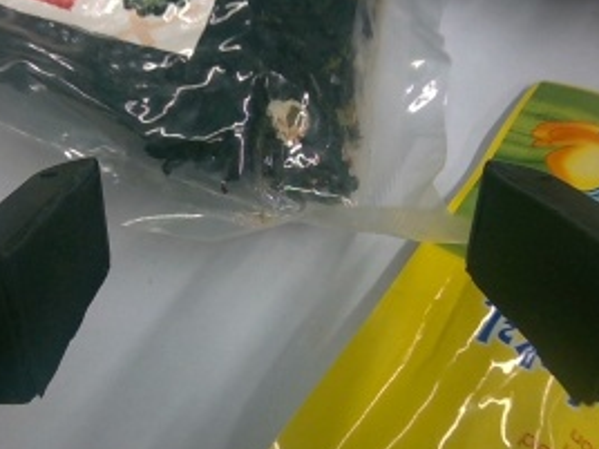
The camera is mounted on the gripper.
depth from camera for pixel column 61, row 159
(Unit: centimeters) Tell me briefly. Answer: Depth: 14 centimeters.
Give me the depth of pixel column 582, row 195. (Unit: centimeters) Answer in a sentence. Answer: The camera is 9 centimeters from pixel column 582, row 195.
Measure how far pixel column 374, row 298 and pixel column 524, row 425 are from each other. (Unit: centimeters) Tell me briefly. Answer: 5 centimeters
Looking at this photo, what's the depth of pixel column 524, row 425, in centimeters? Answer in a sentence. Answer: Pixel column 524, row 425 sits about 11 centimeters away.
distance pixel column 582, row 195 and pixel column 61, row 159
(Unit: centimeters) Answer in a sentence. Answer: I'd say 13 centimeters.
